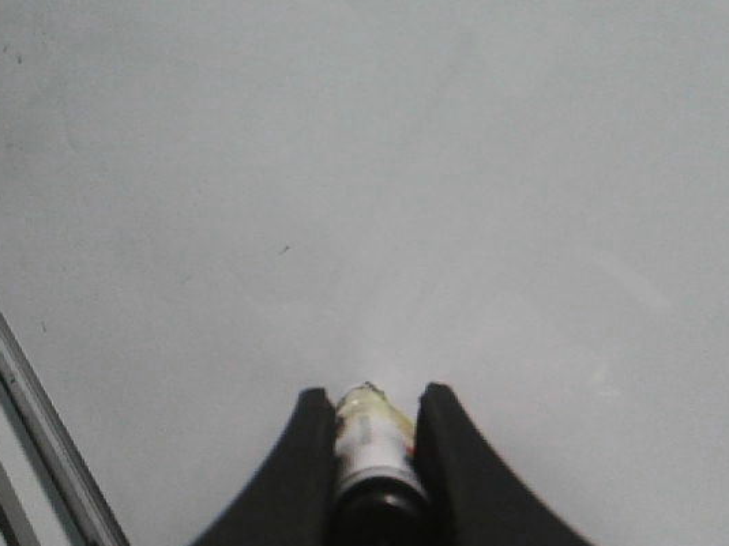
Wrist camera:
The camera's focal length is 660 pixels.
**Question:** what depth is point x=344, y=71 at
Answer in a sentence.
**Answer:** The distance from the camera to point x=344, y=71 comes out to 22.0 cm.

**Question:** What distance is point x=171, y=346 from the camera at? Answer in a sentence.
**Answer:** The estimated depth of point x=171, y=346 from the camera is 27.6 cm.

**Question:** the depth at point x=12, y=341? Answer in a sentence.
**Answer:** In camera coordinates, point x=12, y=341 has a depth of 35.6 cm.

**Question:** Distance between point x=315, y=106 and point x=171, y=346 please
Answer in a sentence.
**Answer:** Going straight from point x=315, y=106 to point x=171, y=346 covers 11.8 cm.

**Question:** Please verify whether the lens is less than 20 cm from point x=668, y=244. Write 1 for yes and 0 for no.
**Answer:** 1

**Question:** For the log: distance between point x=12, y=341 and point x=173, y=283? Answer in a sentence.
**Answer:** The estimated distance from point x=173, y=283 to point x=12, y=341 is 13.6 cm.

